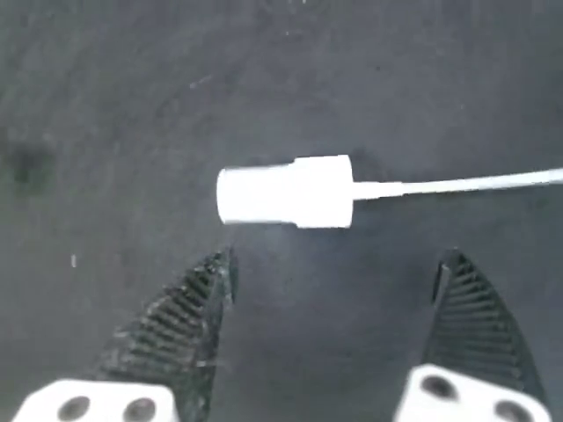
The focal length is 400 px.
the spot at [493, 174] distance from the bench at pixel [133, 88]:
4.9 in
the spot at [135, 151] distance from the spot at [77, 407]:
3.3 in
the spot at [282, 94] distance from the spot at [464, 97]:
2.3 in
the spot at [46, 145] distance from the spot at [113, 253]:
1.8 in
